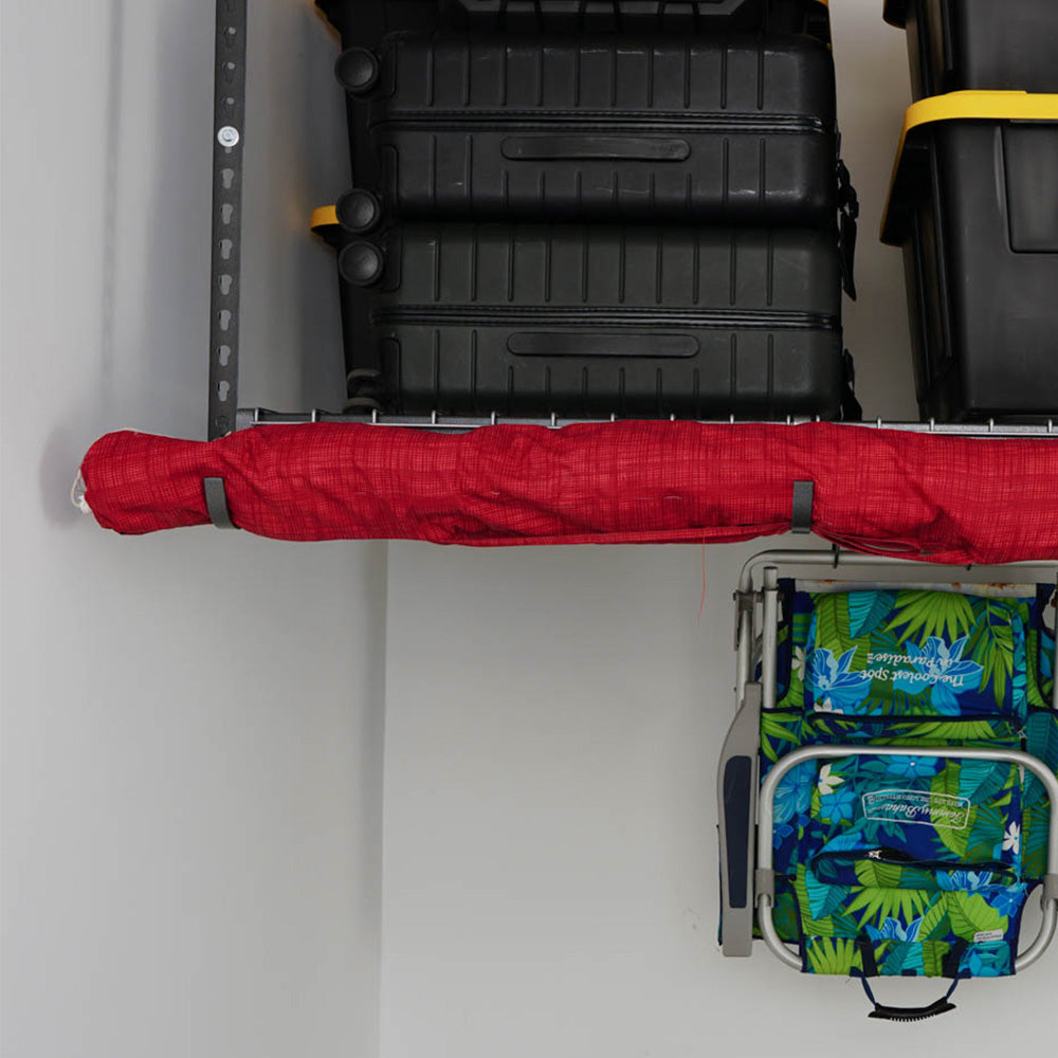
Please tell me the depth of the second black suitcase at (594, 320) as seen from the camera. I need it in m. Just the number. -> 2.8
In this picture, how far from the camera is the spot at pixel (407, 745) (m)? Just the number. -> 3.7
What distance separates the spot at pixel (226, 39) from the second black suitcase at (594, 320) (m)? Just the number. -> 0.7
